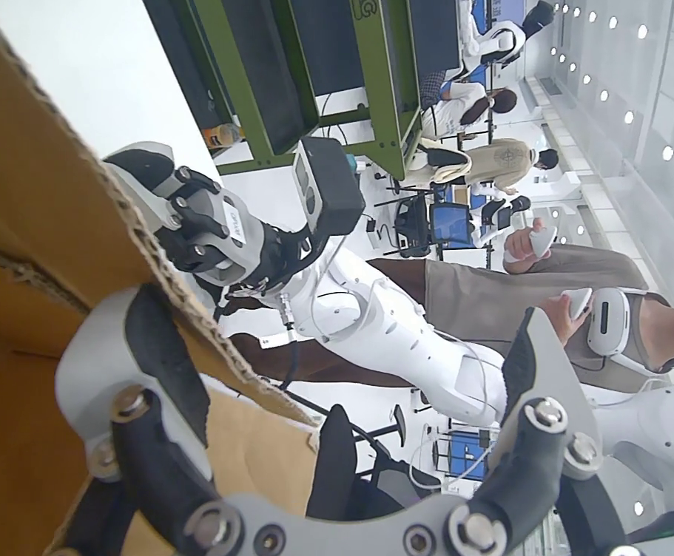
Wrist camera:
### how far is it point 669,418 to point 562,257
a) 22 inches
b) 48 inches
a) 22 inches

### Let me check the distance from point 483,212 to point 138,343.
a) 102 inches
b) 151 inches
b) 151 inches

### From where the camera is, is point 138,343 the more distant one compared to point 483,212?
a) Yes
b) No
b) No

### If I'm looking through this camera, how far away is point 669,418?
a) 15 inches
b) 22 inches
a) 15 inches

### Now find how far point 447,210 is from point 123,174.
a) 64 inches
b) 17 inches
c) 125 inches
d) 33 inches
c) 125 inches

